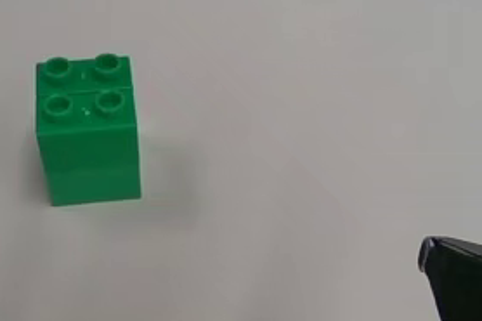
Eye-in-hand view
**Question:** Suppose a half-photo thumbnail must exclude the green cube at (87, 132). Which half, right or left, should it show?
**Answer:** right

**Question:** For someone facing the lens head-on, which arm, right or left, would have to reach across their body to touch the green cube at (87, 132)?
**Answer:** left

